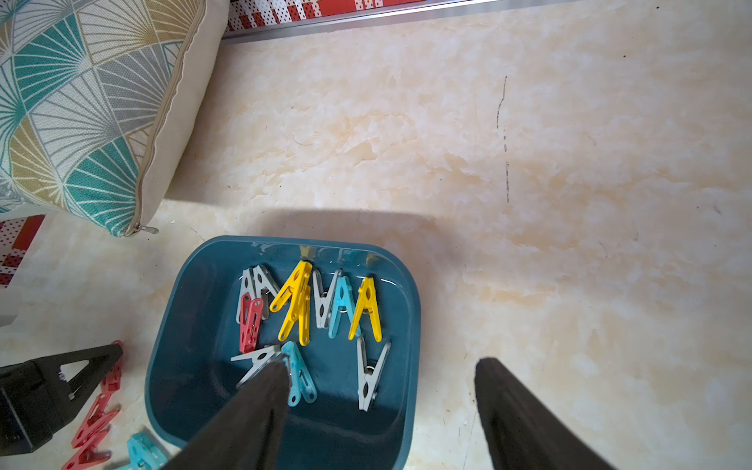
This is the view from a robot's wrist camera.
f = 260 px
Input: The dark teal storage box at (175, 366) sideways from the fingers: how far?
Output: 19.5 centimetres left
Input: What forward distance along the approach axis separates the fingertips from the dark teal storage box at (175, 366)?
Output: Roughly 10.8 centimetres
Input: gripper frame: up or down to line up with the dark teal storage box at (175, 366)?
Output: Down
